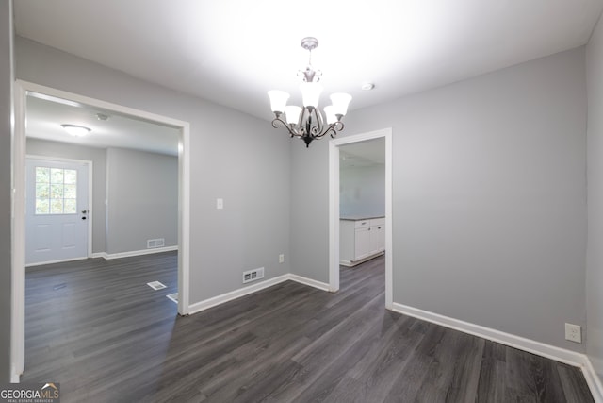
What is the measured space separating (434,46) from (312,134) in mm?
1140

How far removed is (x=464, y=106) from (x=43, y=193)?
7.19 metres

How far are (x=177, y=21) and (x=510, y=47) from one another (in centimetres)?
247

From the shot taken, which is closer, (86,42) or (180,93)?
(86,42)

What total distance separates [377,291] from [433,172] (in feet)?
6.01

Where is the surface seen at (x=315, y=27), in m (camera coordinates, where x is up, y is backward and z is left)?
(1.21, -1.70, -0.09)

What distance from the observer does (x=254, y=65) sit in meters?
2.17

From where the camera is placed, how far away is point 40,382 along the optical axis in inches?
65.5

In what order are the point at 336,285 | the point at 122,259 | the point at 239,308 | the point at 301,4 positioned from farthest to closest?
1. the point at 122,259
2. the point at 336,285
3. the point at 239,308
4. the point at 301,4

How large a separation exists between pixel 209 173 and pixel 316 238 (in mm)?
1731

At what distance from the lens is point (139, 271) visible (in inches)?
174

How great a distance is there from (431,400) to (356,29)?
2521 mm

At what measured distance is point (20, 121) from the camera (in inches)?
67.9

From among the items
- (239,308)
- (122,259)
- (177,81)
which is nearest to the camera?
(177,81)

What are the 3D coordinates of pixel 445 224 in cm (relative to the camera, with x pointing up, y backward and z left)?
(-23, -251, -147)

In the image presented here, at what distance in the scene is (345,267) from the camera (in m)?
4.73

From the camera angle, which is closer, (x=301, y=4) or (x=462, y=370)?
(x=301, y=4)

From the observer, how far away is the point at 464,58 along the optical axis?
2029 mm

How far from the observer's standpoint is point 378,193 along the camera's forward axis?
680cm

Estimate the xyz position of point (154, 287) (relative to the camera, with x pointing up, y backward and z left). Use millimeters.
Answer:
(-1263, -3598, 2172)

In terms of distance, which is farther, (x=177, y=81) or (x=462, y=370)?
(x=177, y=81)

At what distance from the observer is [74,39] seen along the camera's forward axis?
6.03 feet

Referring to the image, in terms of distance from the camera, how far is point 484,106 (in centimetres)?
229
